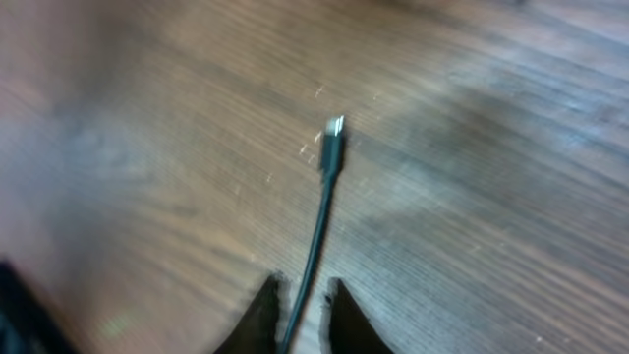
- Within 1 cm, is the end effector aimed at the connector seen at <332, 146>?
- No
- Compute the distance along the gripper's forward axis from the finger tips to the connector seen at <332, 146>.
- Around 3.1 in
